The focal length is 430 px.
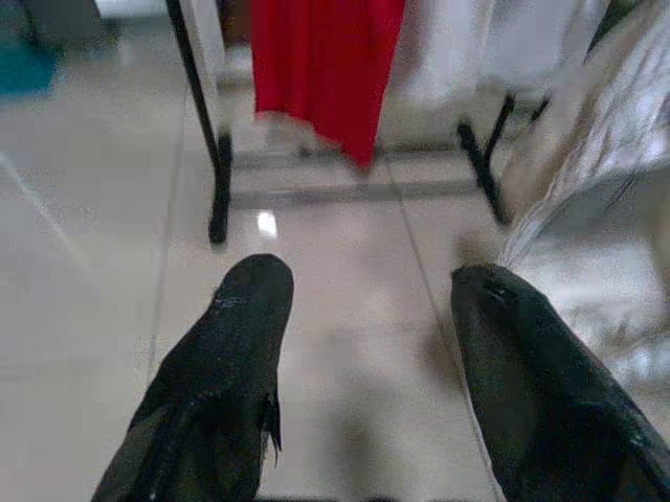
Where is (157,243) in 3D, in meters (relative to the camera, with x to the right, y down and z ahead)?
(-0.418, -0.021, 0.961)

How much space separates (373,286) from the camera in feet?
2.947

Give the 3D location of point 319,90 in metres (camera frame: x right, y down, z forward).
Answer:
(-0.043, -0.327, 0.852)

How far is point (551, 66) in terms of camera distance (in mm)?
781

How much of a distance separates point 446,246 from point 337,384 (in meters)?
0.398

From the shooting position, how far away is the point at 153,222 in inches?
39.34

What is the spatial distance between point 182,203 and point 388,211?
50.4 cm

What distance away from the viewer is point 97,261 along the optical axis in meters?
0.931

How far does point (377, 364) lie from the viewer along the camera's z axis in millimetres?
812

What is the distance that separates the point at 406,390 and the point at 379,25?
62.5 centimetres

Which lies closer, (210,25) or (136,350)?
(136,350)

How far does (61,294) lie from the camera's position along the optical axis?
0.885 metres

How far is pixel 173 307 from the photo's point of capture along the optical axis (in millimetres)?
863

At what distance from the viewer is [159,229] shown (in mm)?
984

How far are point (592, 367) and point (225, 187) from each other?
3.375 ft

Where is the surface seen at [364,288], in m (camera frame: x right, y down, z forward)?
(0.050, 0.076, 0.896)

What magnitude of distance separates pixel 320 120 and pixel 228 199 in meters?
0.296

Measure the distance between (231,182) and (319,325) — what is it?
0.461m

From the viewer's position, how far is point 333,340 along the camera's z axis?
83.5cm

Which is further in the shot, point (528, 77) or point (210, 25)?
point (210, 25)

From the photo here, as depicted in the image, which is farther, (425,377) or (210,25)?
(210,25)
